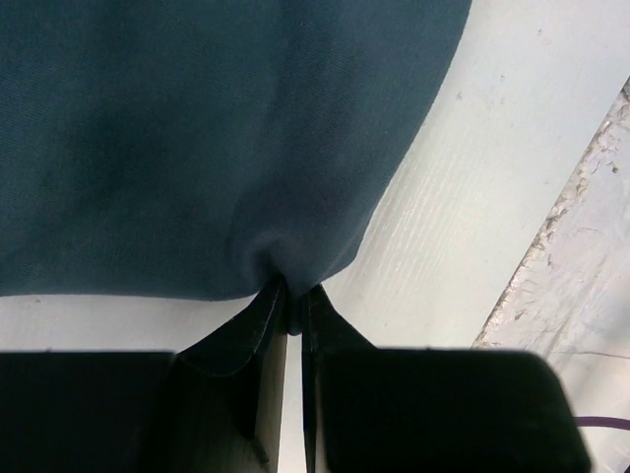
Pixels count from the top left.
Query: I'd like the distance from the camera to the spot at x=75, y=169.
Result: around 12.1 cm
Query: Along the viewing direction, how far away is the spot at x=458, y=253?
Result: around 21.1 cm
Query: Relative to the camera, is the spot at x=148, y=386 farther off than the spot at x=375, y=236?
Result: no
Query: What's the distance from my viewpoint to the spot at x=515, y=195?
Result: around 21.0 cm
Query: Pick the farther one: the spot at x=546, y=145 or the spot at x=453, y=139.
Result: the spot at x=546, y=145
